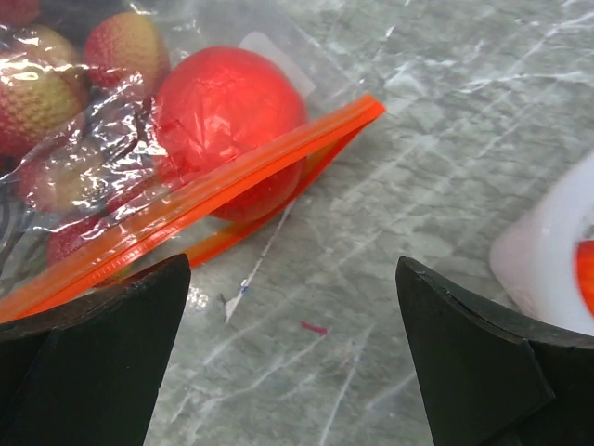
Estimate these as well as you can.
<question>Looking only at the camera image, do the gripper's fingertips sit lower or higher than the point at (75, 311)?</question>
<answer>Higher.</answer>
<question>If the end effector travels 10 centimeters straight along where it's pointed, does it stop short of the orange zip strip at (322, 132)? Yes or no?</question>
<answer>No.</answer>
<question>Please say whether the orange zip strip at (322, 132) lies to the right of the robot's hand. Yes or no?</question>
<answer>Yes.</answer>
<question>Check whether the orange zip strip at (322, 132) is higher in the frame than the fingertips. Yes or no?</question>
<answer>Yes.</answer>
